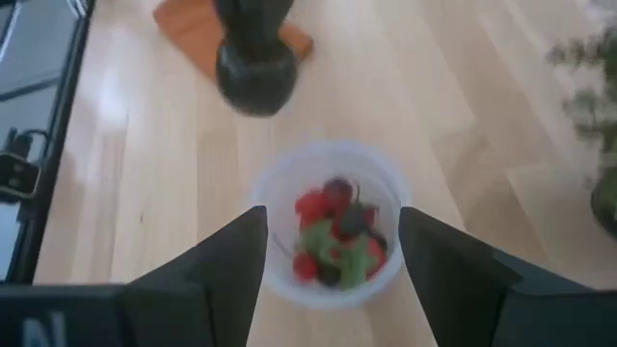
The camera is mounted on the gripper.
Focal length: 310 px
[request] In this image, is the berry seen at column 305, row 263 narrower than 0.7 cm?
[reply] No.
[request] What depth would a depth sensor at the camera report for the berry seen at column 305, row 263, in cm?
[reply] About 22.8 cm.
